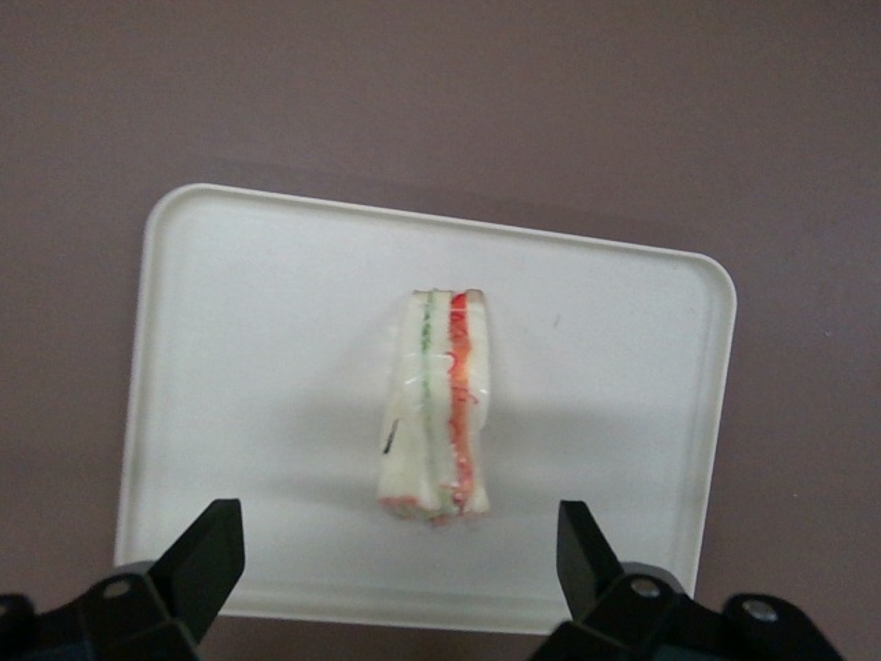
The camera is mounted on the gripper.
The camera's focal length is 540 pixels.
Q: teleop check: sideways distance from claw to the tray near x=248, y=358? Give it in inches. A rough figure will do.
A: left by 4 in
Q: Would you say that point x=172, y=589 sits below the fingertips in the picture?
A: yes
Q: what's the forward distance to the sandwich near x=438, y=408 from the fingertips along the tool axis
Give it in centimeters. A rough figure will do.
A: about 14 cm
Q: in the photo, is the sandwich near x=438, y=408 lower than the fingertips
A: no
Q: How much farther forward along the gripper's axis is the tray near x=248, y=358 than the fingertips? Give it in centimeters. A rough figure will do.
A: about 17 cm
